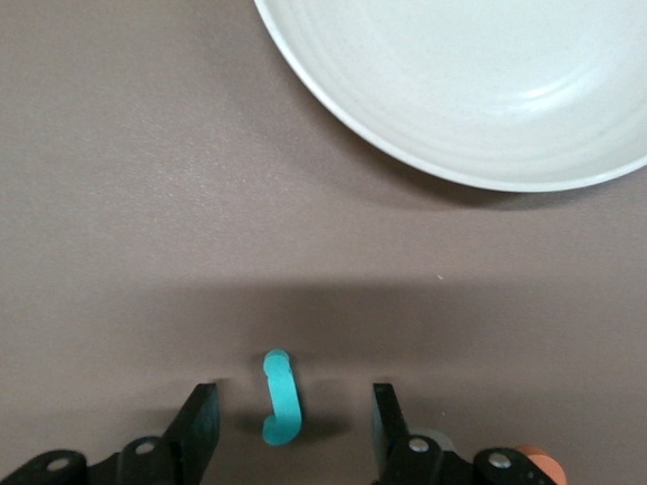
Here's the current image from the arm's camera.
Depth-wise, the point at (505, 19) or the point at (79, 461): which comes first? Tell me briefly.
Going with the point at (79, 461).
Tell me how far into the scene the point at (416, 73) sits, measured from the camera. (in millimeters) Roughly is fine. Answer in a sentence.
I'd estimate 166 millimetres.
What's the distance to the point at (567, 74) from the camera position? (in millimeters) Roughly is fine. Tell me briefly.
171 millimetres or so.
